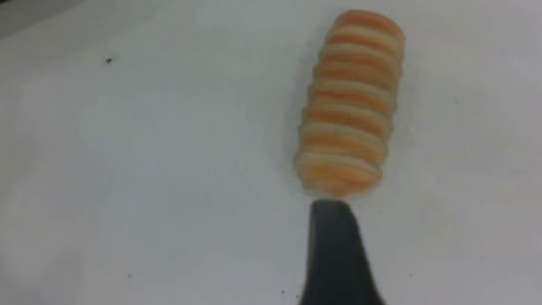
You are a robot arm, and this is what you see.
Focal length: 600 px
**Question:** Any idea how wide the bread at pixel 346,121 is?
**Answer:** 6.0 cm

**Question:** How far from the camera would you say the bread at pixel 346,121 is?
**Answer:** 42.1 cm

